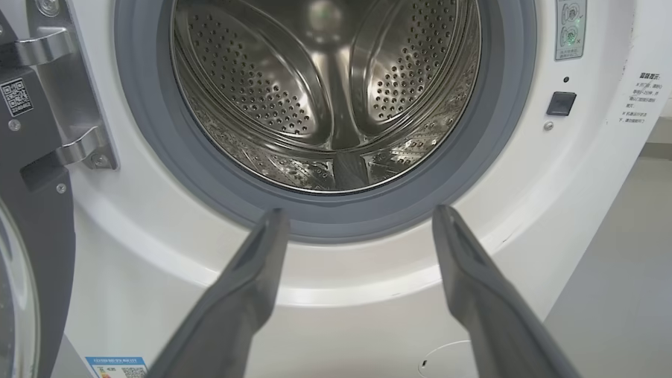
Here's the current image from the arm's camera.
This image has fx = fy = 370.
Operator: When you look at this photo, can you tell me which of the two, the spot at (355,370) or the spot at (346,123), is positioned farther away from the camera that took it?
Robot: the spot at (346,123)
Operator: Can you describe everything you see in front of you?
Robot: I'm facing the open front of a white washing machine, with a shiny perforated metal drum inside a grey rubber seal. The door is swung open on its hinge at the left, and a pale floor shows at the right. My two grey gripper fingers reach in from the bottom, with nothing between them.
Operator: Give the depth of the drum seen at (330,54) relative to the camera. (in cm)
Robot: 59.4 centimeters
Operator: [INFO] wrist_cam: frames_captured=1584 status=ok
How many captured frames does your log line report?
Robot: The log line reports 1584 captured frames.
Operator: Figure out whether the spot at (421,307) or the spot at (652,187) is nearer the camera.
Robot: the spot at (421,307)
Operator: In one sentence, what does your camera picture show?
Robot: It shows a white front-loading washing machine with its door open and its metal drum looking empty, seen from between my two gripper fingers.
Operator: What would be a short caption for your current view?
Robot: Gripper facing an open washing machine
